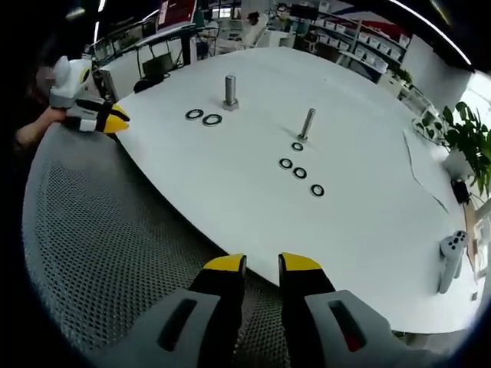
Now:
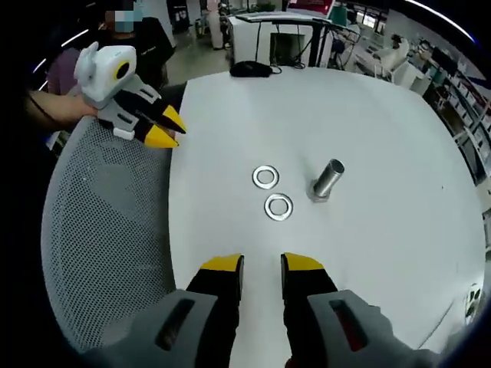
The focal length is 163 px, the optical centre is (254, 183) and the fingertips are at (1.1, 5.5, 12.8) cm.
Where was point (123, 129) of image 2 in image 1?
[89, 119]
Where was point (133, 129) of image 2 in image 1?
[96, 118]
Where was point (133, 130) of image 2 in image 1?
[96, 119]
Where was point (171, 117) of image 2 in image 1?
[118, 109]
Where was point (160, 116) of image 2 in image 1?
[111, 110]
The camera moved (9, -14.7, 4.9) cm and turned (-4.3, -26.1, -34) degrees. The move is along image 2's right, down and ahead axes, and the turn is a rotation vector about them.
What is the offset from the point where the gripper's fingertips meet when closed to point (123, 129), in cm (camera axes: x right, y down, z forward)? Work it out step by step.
Match in image 1: (89, 119)
Lens distortion: too large to triangulate
Depth by eye ≈ 14.6 cm
Right of the camera ≈ -16.5 cm
Down from the camera ≈ -6.7 cm
From the fingertips = (right, down, depth) - fingertips = (-16.5, -6.7, 14.6) - (1.1, 5.5, 12.8) = (-17.6, -12.2, 1.8) cm
Between the fingers? no
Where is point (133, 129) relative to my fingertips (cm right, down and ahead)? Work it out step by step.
Match in image 1: (96, 118)
Lens distortion: too large to triangulate
Depth by eye ≈ 15.7 cm
Right of the camera ≈ -15.4 cm
Down from the camera ≈ -6.8 cm
From the fingertips = (right, down, depth) - fingertips = (-15.4, -6.8, 15.7) - (1.1, 5.5, 12.8) = (-16.5, -12.3, 2.9) cm
Between the fingers? no
